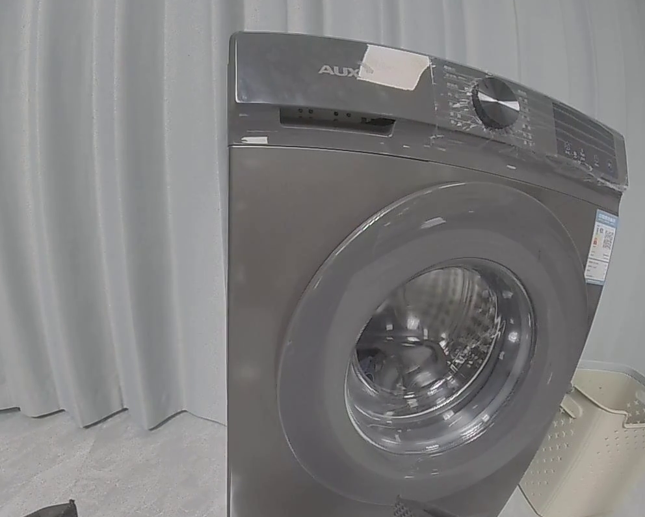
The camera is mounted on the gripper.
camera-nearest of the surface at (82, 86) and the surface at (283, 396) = surface at (283, 396)
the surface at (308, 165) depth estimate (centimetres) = 36
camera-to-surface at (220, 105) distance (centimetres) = 75
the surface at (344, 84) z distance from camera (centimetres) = 35
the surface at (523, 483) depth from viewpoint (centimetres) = 78
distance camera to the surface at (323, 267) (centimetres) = 36
